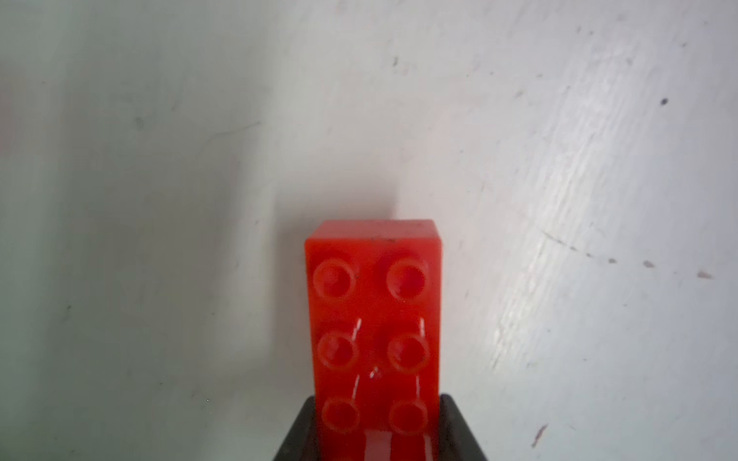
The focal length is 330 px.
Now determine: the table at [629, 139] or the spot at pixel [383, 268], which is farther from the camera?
The table at [629, 139].
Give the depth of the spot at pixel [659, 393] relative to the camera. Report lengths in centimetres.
11.5 centimetres.
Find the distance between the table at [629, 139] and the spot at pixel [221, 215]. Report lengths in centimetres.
13.8 centimetres.
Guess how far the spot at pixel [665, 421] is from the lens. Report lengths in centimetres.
11.7 centimetres.
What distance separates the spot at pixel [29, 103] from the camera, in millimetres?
119 millimetres.
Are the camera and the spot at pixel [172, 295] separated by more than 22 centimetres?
No.
